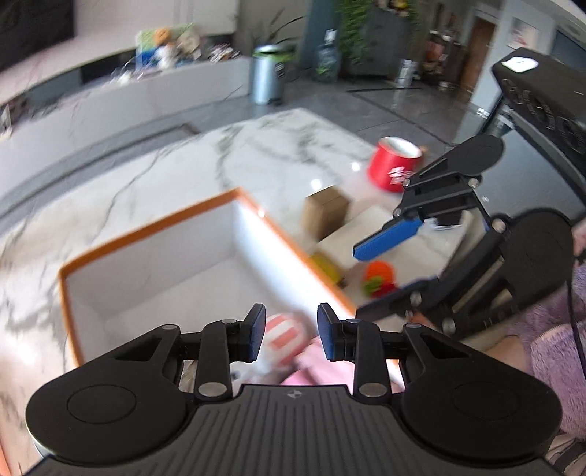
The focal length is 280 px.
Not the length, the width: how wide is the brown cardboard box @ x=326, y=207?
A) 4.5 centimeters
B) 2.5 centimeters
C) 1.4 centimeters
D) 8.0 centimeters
D
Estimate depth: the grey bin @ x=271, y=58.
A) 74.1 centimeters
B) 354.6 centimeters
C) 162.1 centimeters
C
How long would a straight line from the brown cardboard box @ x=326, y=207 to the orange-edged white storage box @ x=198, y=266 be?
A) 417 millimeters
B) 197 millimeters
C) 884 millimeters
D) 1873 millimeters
B
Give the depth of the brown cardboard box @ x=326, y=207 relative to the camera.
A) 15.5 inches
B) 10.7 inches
A
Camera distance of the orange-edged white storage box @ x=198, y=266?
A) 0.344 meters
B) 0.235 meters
A
